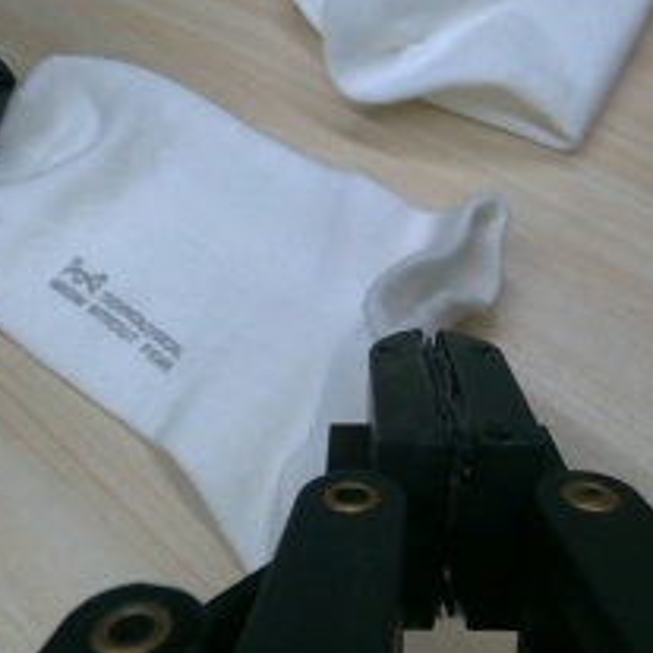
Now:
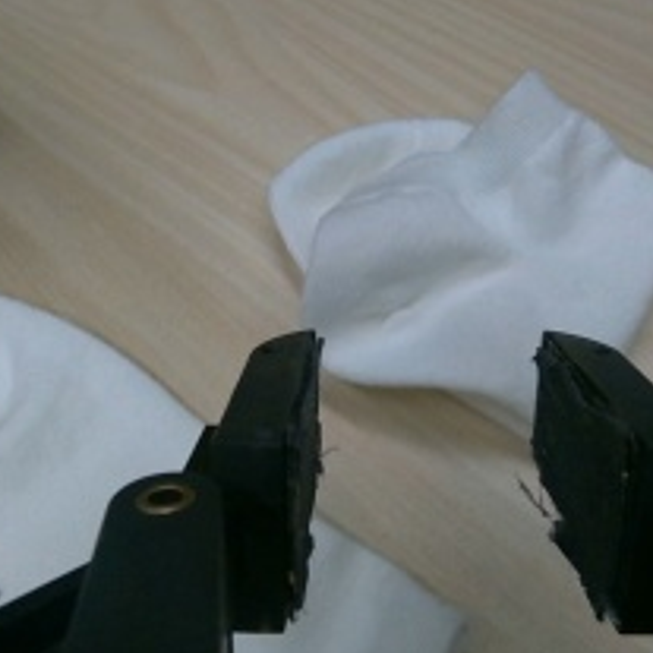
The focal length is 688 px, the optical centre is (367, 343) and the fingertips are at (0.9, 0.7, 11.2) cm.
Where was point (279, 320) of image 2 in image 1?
[304, 83]
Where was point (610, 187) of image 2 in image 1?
out of view
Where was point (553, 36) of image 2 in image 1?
out of view
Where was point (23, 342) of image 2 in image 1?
[103, 84]
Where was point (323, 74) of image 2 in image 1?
out of view
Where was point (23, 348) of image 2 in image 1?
[103, 88]
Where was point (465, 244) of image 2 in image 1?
out of view
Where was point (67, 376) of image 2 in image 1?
[146, 104]
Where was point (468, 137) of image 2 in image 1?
out of view
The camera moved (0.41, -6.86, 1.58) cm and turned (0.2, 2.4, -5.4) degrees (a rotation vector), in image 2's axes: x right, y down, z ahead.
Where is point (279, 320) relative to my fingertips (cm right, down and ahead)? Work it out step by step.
In image 1: (304, 83)
Lens distortion: small
With the camera's turn undone = (304, 83) rotated by (-0.2, -2.4, 5.4) degrees = (300, 79)
Parallax in y = 79 - 320 = -241 px
Pixels from centre = 79 - 343 = -264 px
Depth = (focal length * move down - pixels from centre * move ahead) / parallax = (688 * (-6.86) - (-264) * 1.58) / (-241) = (-4719.68 - (-417.12)) / (-241) = -4302.56 / (-241) = 17.9 cm
Right of the camera = (x - centre x) * depth / focal length = (279 - 367) * 17.9 / 688 = -2.3 cm
Down from the camera = (y - centre y) * depth / focal length = (320 - 343) * 17.9 / 688 = -0.6 cm
From the fingertips = (right, down, depth) - fingertips = (-2.3, -0.6, 17.9) - (0.9, 0.7, 11.2) = (-3.2, -1.3, 6.7) cm
Would the fingertips close on that exact spot? no
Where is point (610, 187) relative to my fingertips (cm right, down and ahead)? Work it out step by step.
In image 1: out of view, so can't triangulate
Estimated depth ≈ 17.5 cm
Right of the camera = (x - centre x) * depth / focal length = (610 - 367) * 17.5 / 688 = 6.2 cm
Down from the camera = (y - centre y) * depth / focal length = (187 - 343) * 17.5 / 688 = -4.0 cm
From the fingertips = (right, down, depth) - fingertips = (6.2, -4.0, 17.5) - (0.9, 0.7, 11.2) = (5.3, -4.7, 6.3) cm
Would the fingertips close on that exact spot? no
